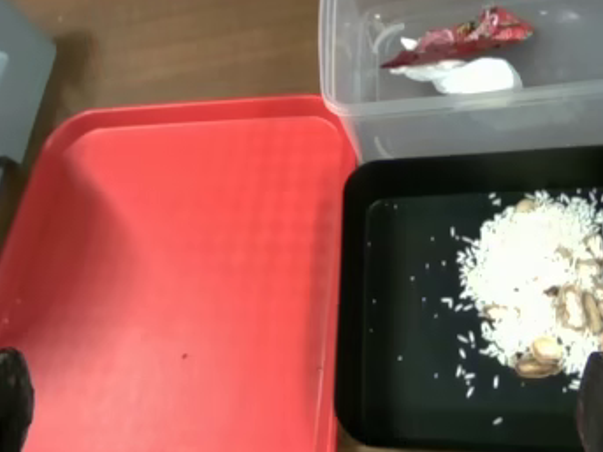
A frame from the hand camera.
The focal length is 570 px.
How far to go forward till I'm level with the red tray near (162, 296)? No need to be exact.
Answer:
28 cm
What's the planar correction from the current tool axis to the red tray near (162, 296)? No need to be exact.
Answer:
Left 11 cm / down 20 cm
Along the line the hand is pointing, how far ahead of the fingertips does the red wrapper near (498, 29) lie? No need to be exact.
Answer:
40 cm
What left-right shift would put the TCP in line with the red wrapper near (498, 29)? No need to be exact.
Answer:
Right 15 cm
